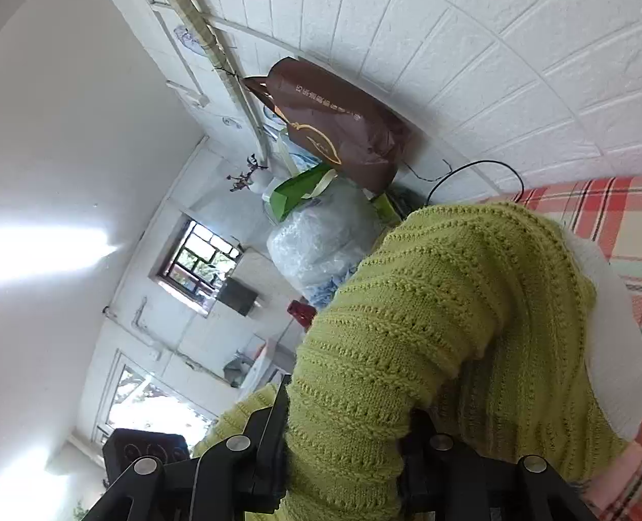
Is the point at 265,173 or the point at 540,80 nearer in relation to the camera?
the point at 540,80

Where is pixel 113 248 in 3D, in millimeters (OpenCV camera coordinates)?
(-1332, -120, 1714)

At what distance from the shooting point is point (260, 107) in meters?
1.07

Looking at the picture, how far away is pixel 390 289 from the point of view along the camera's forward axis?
0.08 m

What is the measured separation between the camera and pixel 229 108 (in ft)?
4.08

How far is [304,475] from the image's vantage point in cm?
6.5

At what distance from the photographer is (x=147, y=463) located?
0.06 meters

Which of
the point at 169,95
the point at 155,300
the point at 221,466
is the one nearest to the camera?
the point at 221,466

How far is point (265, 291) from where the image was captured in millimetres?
2065

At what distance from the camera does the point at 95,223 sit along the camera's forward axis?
4.603ft

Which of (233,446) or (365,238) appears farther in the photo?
(365,238)

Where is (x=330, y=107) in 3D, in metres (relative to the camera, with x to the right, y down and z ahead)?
(0.015, -0.316, 0.596)

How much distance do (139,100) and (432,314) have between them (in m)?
1.61

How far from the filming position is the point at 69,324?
153.4 cm

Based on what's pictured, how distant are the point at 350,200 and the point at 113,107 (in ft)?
3.65

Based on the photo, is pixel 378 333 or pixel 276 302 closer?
pixel 378 333

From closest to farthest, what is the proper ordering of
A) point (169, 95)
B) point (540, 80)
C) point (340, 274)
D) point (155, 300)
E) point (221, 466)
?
point (221, 466), point (540, 80), point (340, 274), point (169, 95), point (155, 300)

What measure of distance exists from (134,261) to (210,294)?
0.64 meters

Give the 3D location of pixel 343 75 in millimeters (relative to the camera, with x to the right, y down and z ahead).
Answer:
(43, -416, 616)

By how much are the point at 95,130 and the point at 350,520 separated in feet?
4.98

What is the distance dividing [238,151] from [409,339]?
2.09 metres

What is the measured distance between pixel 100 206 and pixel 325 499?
180.2 centimetres

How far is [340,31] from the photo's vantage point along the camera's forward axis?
1.572 feet
